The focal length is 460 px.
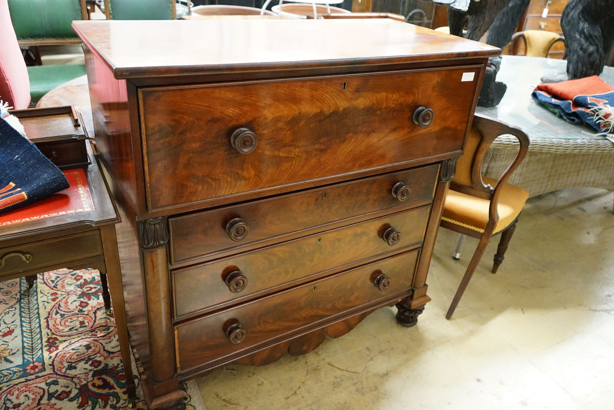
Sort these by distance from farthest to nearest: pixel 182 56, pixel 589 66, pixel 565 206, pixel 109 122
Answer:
1. pixel 565 206
2. pixel 589 66
3. pixel 109 122
4. pixel 182 56

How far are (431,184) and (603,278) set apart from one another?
1.42 m

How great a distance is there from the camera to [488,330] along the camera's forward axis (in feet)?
6.47

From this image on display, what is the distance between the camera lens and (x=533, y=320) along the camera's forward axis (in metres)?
2.04

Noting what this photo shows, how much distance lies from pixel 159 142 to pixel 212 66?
0.64 feet

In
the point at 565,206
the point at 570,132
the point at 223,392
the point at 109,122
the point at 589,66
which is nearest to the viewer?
the point at 109,122

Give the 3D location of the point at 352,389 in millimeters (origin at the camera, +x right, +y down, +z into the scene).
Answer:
(164, 662, 1656)

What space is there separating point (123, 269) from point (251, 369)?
0.60 metres

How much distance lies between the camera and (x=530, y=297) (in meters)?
2.18

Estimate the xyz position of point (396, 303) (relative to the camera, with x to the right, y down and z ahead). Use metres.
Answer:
(0.38, 0.41, 1.93)

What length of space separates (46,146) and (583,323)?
2.21 m

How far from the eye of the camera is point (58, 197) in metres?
1.15

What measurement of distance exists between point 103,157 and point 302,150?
0.64m

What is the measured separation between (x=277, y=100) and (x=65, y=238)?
0.59 m

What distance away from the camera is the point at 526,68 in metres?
2.93

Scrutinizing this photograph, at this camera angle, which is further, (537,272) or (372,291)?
(537,272)

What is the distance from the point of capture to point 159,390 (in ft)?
4.49

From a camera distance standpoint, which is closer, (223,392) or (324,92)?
(324,92)

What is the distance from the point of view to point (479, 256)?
191 cm

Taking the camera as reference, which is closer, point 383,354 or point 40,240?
point 40,240

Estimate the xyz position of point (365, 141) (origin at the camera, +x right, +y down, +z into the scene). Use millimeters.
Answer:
(161, -175, 1281)

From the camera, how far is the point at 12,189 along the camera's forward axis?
3.51 ft

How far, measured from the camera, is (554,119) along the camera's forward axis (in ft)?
7.11
